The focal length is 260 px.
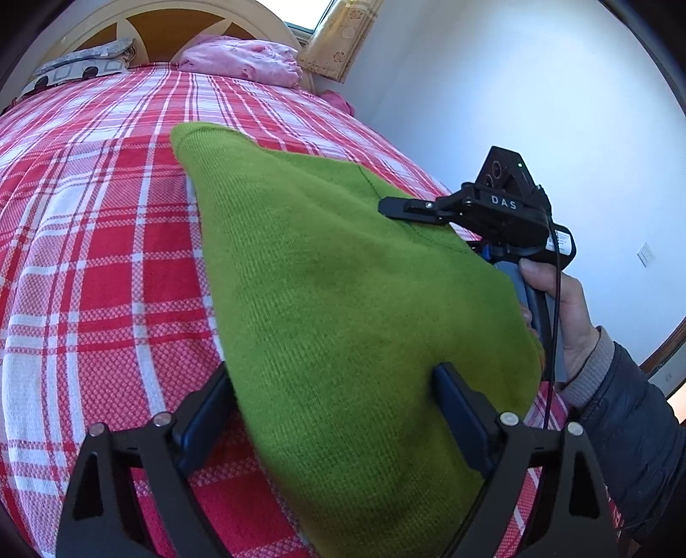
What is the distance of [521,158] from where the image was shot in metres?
0.177

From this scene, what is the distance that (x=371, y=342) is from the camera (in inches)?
3.91

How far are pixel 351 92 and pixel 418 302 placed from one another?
1.968 m

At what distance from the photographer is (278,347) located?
0.088 metres

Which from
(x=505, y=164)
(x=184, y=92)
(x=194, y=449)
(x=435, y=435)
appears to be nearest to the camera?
(x=194, y=449)

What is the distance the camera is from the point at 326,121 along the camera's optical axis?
1.808ft

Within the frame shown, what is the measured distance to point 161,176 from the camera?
0.177 m

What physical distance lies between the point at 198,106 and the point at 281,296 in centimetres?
46.6

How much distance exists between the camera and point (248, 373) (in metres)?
0.089

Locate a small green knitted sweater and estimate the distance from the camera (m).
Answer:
(343, 292), 0.108 m

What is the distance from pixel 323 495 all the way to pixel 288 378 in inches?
1.72

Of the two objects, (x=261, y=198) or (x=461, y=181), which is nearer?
(x=261, y=198)

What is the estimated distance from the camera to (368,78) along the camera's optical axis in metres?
1.418

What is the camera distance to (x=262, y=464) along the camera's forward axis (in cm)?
8.5

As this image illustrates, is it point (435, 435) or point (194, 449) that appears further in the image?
point (435, 435)

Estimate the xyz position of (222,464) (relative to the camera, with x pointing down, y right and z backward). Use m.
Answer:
(0.069, -0.045, -0.082)

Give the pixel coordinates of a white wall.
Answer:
(514,86)

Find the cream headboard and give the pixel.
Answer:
(171, 16)

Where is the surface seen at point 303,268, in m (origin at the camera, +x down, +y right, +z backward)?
(-0.010, -0.012, -0.103)

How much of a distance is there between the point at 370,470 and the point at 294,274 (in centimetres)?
7.7

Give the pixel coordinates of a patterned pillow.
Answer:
(81, 69)
